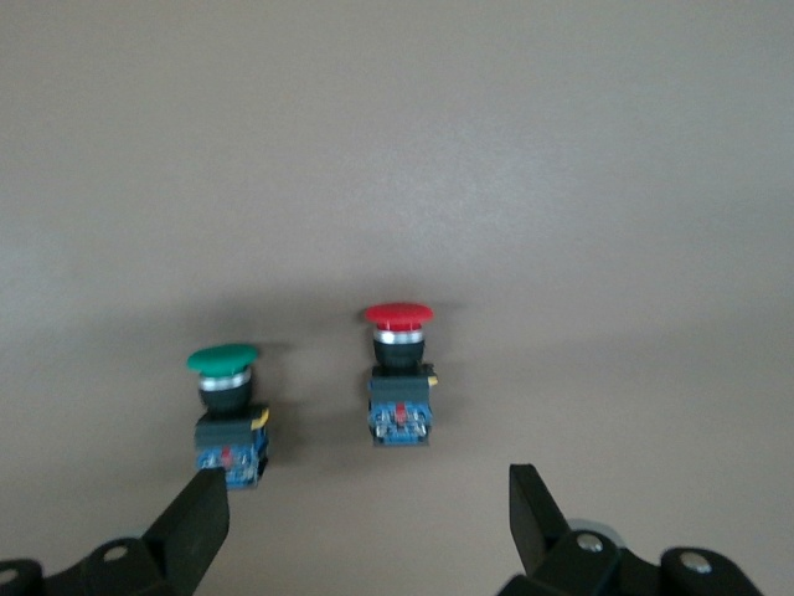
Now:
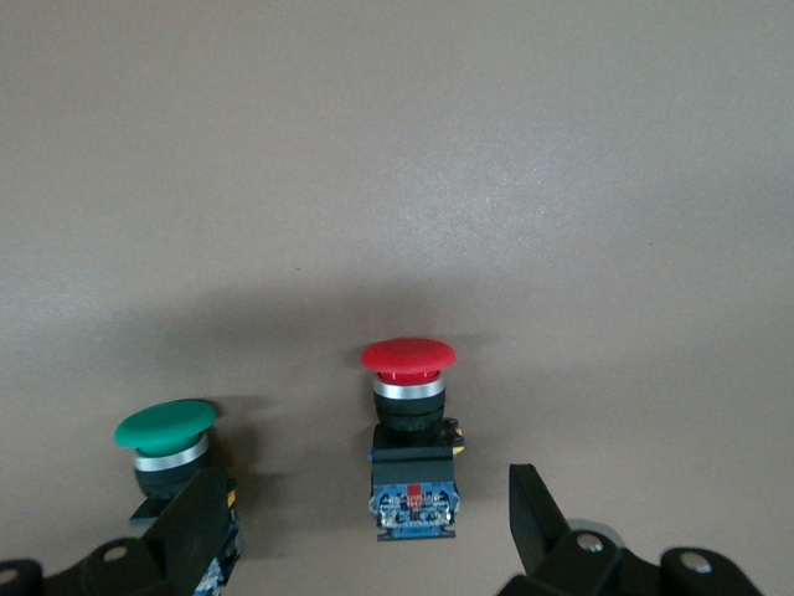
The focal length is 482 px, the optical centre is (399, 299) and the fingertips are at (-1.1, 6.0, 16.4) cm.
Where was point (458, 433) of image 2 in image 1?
[434, 372]
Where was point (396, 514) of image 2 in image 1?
[387, 427]
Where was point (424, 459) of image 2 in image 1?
[408, 387]
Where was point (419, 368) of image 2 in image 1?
[407, 321]
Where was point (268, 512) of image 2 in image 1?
[292, 428]
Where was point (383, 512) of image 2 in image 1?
[378, 425]
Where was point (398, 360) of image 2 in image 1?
[391, 315]
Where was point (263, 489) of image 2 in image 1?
[289, 411]
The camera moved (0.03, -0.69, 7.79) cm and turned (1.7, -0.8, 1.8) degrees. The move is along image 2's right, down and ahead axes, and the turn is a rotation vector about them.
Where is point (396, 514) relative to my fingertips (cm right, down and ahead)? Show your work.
Same point in image 1: (387, 427)
Lens distortion: small
Without the rotation = (387, 427) rotated by (-1.7, 0.8, -1.8) degrees = (398, 443)
Disparity in y = 443 - 514 = -71 px
Pixels from centre = 443 - 299 = 144 px
Depth = (focal length · move down - pixels from centre · move ahead) / disparity = (482 · (-0.69) - 144 · 7.79) / (-71) = (-332.58 - 1121.76) / (-71) = -1454.34 / (-71) = 20.5 cm
Right of the camera = (x - centre x) · depth / focal length = (396 - 399) · 20.5 / 482 = -0.1 cm
Down from the camera = (y - centre y) · depth / focal length = (514 - 299) · 20.5 / 482 = 9.1 cm
From the fingertips = (right, down, depth) - fingertips = (-0.1, 9.1, 20.5) - (-1.1, 6.0, 16.4) = (1.0, 3.1, 4.1) cm
Is that point where the fingertips would close? no
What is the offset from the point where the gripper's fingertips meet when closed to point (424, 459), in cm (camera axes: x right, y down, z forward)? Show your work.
Same point in image 1: (408, 387)
Lens distortion: small
Without the rotation = (408, 387) rotated by (-1.7, 0.8, -1.8) degrees = (418, 401)
Disparity in y = 401 - 459 = -58 px
Pixels from centre = 401 - 299 = 102 px
Depth = (focal length · move down - pixels from centre · move ahead) / disparity = (482 · (-0.69) - 102 · 7.79) / (-58) = (-332.58 - 794.58) / (-58) = -1127.16 / (-58) = 19.4 cm
Right of the camera = (x - centre x) · depth / focal length = (424 - 399) · 19.4 / 482 = 1.0 cm
Down from the camera = (y - centre y) · depth / focal length = (459 - 299) · 19.4 / 482 = 6.4 cm
From the fingertips = (right, down, depth) - fingertips = (1.0, 6.4, 19.4) - (-1.1, 6.0, 16.4) = (2.1, 0.4, 3.0) cm
Is that point where the fingertips would close? no
